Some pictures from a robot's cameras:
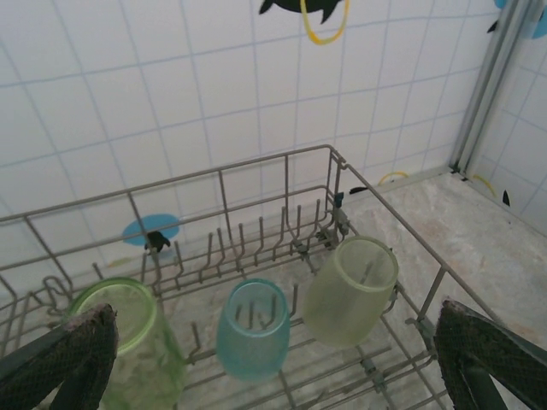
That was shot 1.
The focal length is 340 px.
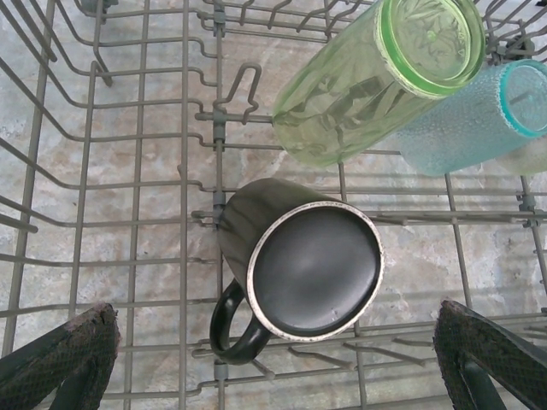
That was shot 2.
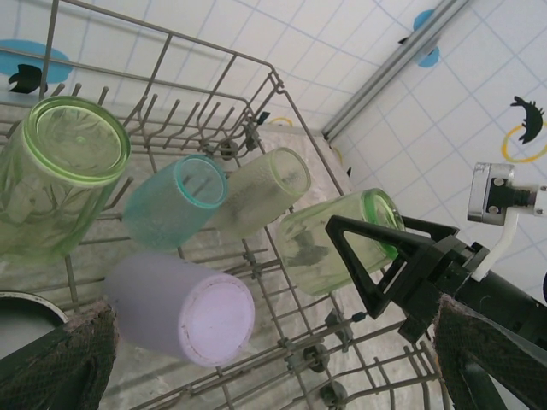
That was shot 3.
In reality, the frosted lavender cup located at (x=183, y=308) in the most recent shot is 63 millimeters wide.
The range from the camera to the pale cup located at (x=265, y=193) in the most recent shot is 351 millimeters.
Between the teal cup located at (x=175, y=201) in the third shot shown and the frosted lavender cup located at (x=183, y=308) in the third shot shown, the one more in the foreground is the frosted lavender cup.
